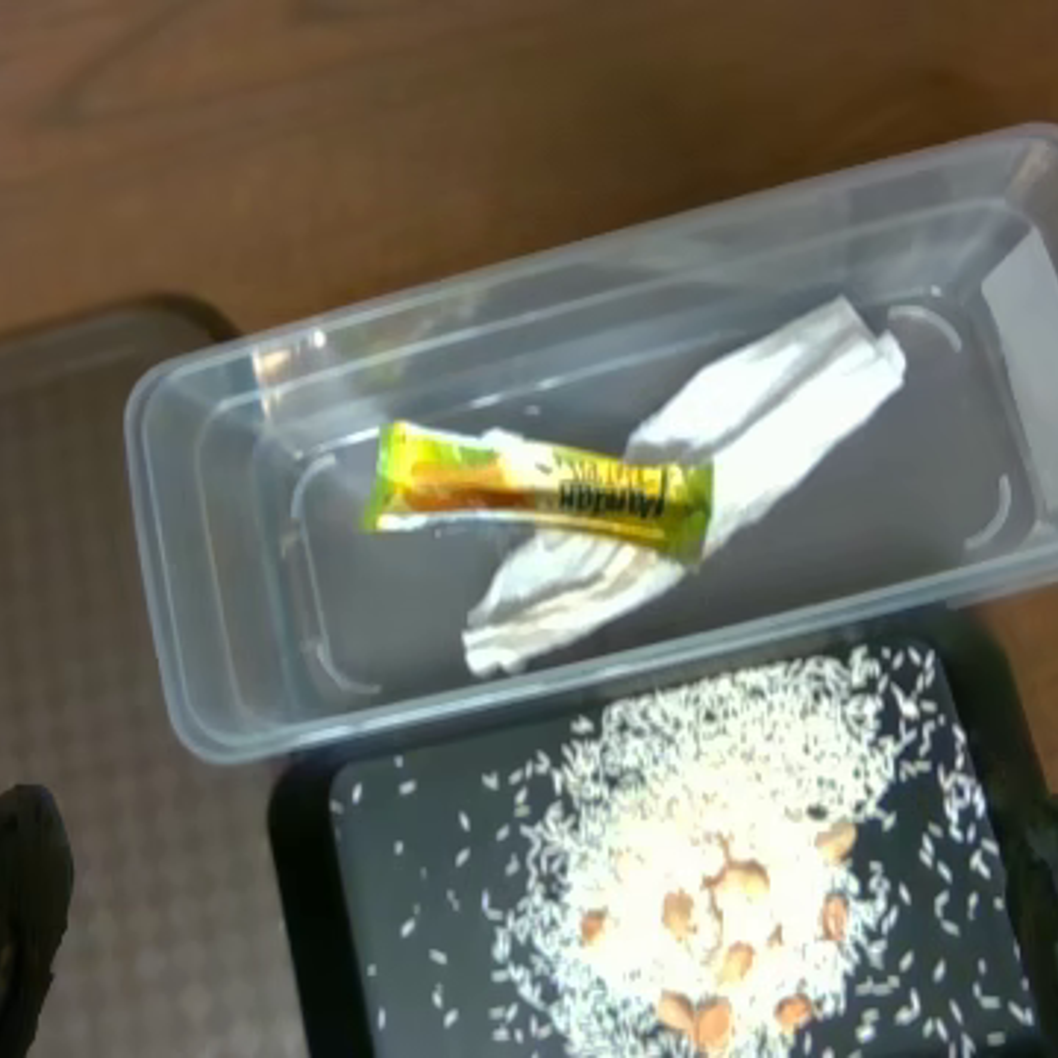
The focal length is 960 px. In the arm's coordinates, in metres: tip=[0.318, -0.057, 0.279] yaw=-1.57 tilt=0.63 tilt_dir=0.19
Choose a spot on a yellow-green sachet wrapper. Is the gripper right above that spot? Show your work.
Yellow-green sachet wrapper: pixel (459, 480)
Where the gripper would land: (631, 753)
Offset right in the picture: about -0.063 m
Offset up in the picture: about 0.104 m
Picture right, in the arm's axes = (cos(yaw), sin(yaw)) = (cos(-1.57), sin(-1.57)) = (0.001, -1.000)
Picture up, in the arm's axes = (-sin(yaw), cos(yaw)) = (1.000, 0.001)
Move = offset right * picture right + offset up * picture up = -0.063 * (0.001, -1.000) + 0.104 * (1.000, 0.001) = (0.104, 0.063) m
New position = tip + move = (0.318, -0.057) + (0.104, 0.063) = (0.422, 0.006) m
Distance to move = sqrt(0.104^2 + 0.063^2) = 0.122 m
Lined up (within 0.02 m)? 0.122 >= 0.02, so no
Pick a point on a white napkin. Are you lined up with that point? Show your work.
White napkin: pixel (765, 409)
Where the gripper would land: (631, 753)
Offset right in the picture: about 0.054 m
Offset up in the picture: about 0.129 m
Picture right, in the arm's axes = (cos(yaw), sin(yaw)) = (cos(-1.57), sin(-1.57)) = (0.001, -1.000)
Picture up, in the arm's axes = (-sin(yaw), cos(yaw)) = (1.000, 0.001)
Move = offset right * picture right + offset up * picture up = 0.054 * (0.001, -1.000) + 0.129 * (1.000, 0.001) = (0.129, -0.054) m
New position = tip + move = (0.318, -0.057) + (0.129, -0.054) = (0.447, -0.111) m
Distance to move = sqrt(0.129^2 + (-0.054)^2) = 0.140 m
Lined up (within 0.02 m)? 0.140 >= 0.02, so no
